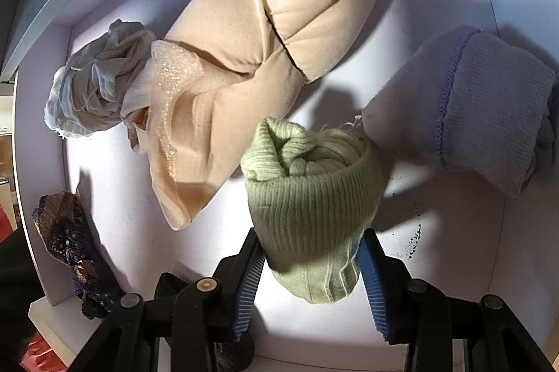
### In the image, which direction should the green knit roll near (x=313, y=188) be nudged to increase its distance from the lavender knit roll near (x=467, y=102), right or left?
left

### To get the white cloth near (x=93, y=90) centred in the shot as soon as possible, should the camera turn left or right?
left

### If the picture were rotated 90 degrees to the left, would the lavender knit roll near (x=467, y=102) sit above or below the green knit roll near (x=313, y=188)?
above

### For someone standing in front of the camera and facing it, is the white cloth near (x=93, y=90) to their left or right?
right

